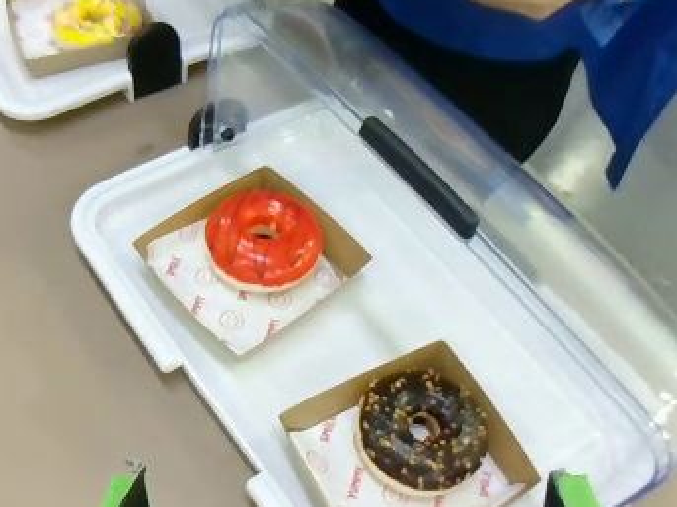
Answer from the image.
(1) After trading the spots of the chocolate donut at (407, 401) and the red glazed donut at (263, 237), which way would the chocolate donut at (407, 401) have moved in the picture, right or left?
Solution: left
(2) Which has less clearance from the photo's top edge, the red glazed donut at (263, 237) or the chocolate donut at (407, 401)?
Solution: the red glazed donut
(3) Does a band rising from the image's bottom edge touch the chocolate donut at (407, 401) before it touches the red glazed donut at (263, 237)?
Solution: yes
